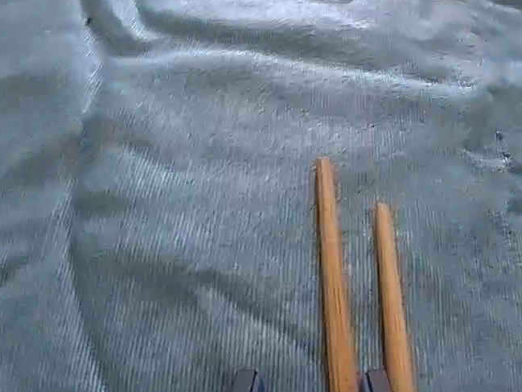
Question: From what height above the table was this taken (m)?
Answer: 0.132 meters

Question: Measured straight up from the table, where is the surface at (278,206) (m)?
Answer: 0.000 meters

